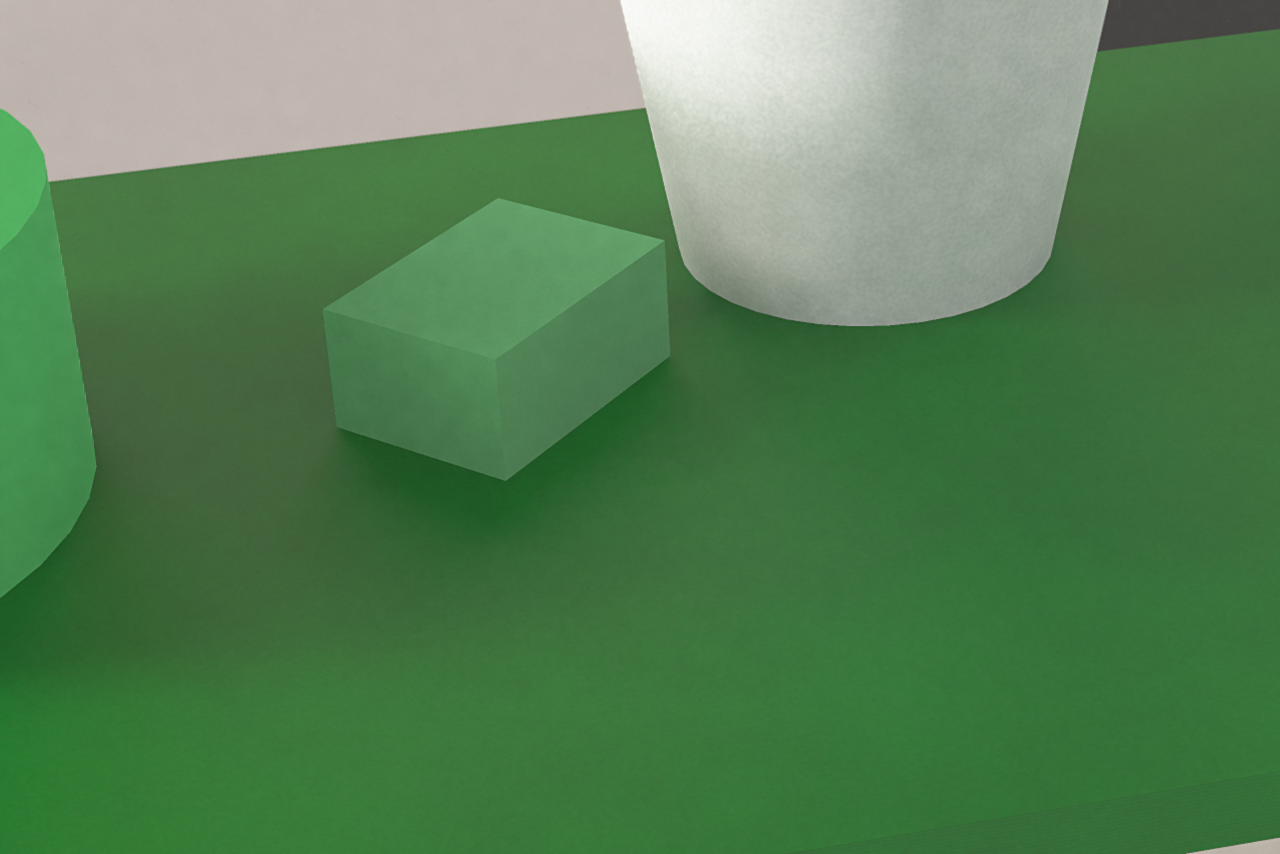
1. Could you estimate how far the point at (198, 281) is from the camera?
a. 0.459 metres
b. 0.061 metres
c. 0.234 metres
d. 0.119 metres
a.
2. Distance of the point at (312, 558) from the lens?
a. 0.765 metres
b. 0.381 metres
b.
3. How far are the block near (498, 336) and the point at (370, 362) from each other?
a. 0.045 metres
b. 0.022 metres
b.
